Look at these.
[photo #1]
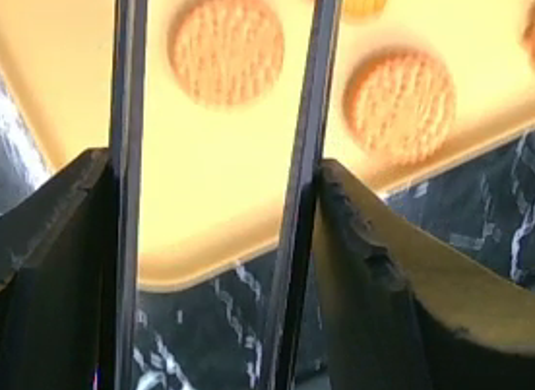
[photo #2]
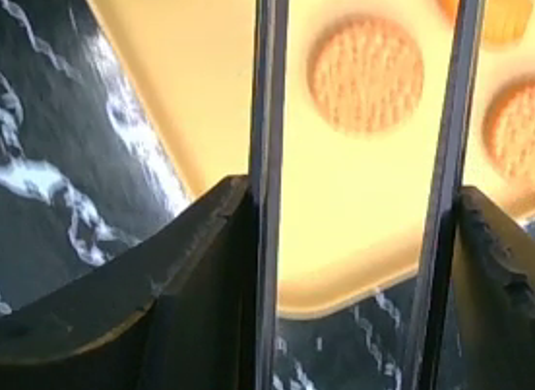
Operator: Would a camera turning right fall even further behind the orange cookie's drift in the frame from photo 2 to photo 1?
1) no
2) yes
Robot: 2)
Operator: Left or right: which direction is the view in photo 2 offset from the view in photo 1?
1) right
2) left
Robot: 2)
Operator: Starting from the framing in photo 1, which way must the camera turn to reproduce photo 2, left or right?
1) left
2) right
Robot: 1)
